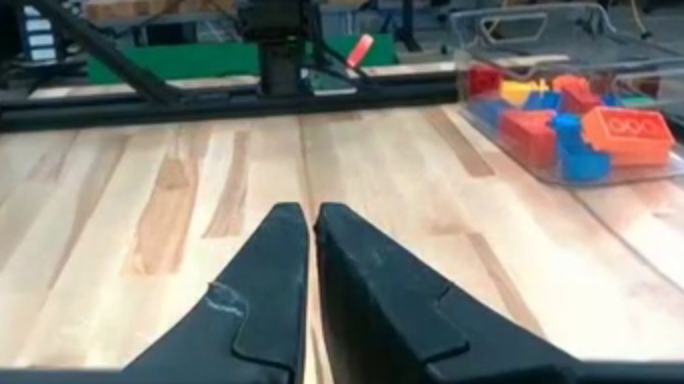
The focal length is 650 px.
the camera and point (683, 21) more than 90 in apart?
yes

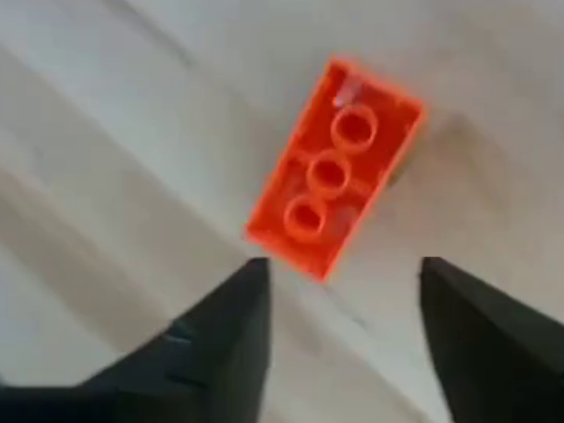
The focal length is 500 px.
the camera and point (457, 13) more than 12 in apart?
no

